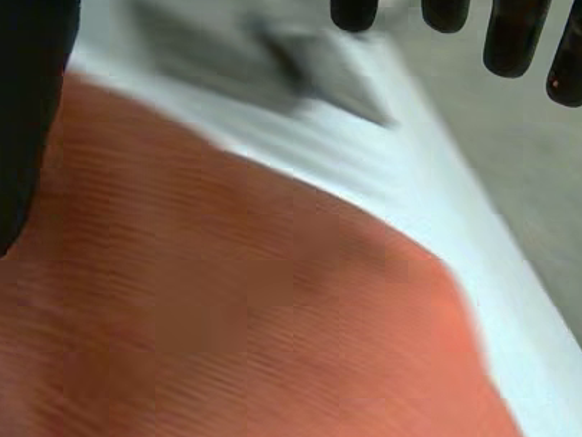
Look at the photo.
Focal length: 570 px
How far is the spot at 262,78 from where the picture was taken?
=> 43.0 cm
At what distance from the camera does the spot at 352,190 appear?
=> 43.4 cm
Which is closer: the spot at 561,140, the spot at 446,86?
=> the spot at 561,140
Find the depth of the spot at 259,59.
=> 44.2 cm
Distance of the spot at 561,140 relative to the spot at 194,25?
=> 49.4 cm
